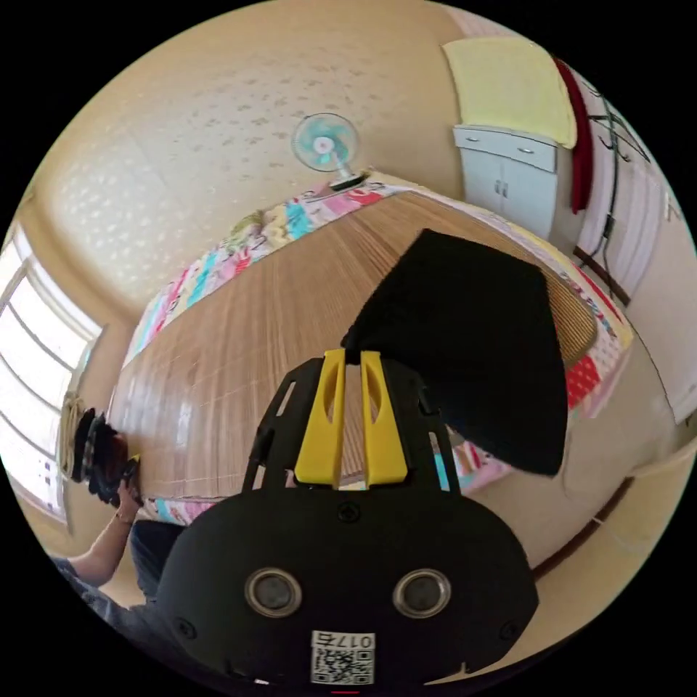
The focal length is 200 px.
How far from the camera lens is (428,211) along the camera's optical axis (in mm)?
550

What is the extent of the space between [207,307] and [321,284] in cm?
57.7

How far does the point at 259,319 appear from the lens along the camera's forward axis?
55.4 cm

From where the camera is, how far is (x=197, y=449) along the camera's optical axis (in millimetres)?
389

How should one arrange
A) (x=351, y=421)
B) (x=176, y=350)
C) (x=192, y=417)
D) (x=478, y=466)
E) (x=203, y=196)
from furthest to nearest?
(x=203, y=196) → (x=176, y=350) → (x=192, y=417) → (x=351, y=421) → (x=478, y=466)

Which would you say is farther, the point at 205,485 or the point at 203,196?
the point at 203,196

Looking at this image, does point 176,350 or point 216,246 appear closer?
point 176,350

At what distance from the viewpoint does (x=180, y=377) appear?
0.56 m

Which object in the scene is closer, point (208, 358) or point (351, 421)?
point (351, 421)

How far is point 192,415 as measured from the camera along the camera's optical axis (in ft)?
1.48

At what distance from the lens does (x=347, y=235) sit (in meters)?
0.64

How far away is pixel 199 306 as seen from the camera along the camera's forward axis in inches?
31.32

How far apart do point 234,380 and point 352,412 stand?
319 millimetres

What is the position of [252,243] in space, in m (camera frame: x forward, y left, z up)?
(0.961, 0.524, 0.629)

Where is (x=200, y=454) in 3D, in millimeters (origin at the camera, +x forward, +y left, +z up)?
(379, 347, -230)

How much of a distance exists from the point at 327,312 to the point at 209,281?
2.986 feet

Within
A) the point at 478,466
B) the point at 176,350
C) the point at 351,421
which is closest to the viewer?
the point at 478,466

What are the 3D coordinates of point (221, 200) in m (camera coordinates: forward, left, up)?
(1.057, 0.911, 1.143)

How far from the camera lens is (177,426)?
0.45 metres

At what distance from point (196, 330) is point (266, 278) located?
356 mm

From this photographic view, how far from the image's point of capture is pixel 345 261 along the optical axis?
1.832ft

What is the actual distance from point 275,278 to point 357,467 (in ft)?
2.05

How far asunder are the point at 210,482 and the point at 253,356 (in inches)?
12.43
